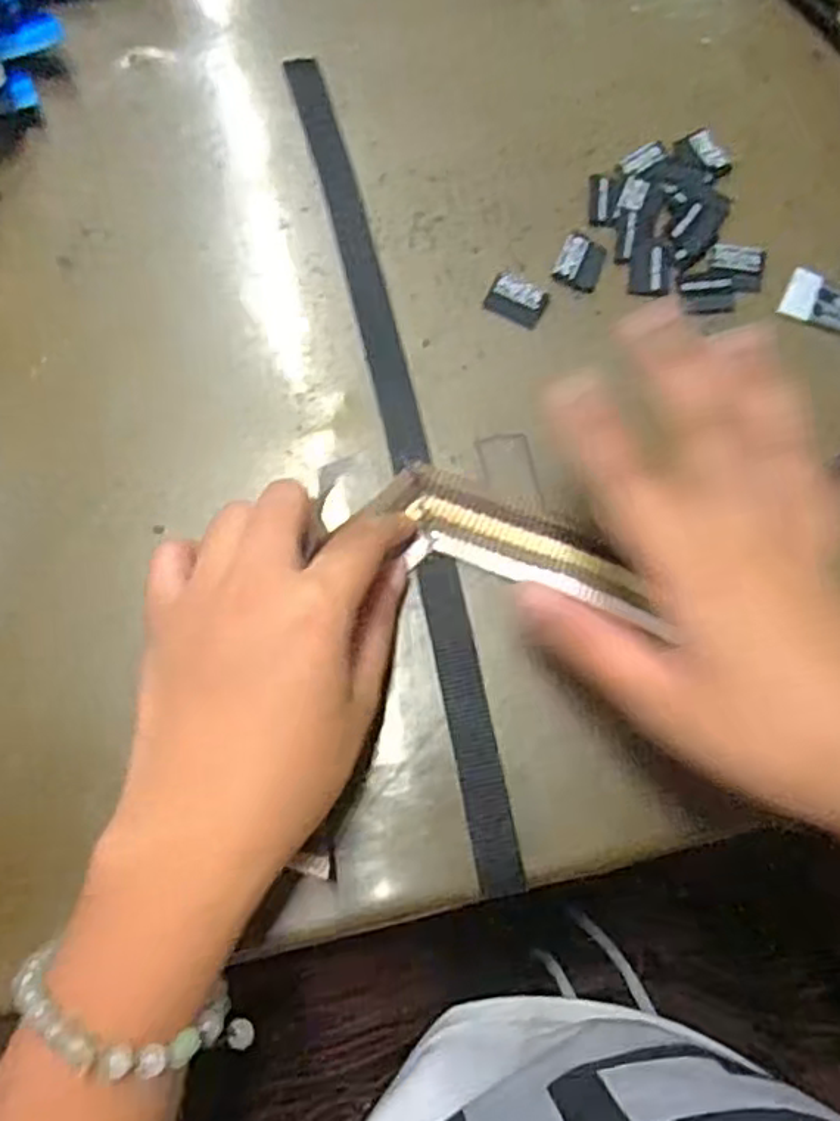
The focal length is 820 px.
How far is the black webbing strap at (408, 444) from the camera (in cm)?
33.4
